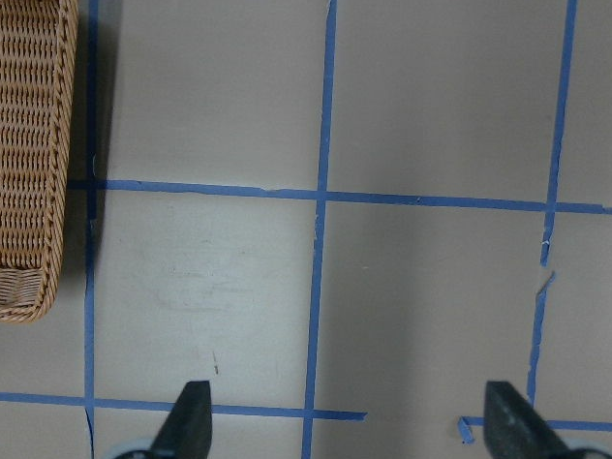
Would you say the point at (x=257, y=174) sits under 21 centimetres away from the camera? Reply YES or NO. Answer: NO.
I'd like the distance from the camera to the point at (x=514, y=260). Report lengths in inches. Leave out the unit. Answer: 18.6
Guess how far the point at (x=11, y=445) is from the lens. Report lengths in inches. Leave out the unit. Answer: 19.5
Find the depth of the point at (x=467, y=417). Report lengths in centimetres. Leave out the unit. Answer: 48.8
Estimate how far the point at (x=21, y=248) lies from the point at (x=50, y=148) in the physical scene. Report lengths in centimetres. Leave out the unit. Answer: 12.8
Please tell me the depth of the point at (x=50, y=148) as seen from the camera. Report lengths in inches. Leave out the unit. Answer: 16.2
